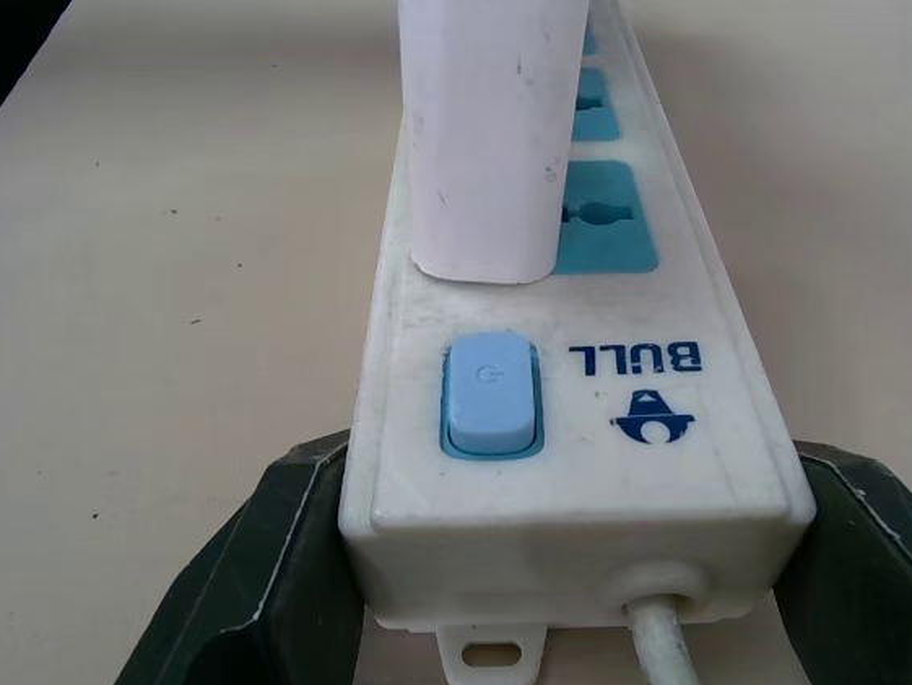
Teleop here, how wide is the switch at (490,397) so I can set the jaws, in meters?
around 0.012 meters
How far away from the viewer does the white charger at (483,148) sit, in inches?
around 3.2 inches
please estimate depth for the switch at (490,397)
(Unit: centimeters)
around 7.8 centimeters
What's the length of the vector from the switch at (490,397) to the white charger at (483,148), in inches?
around 1.2 inches
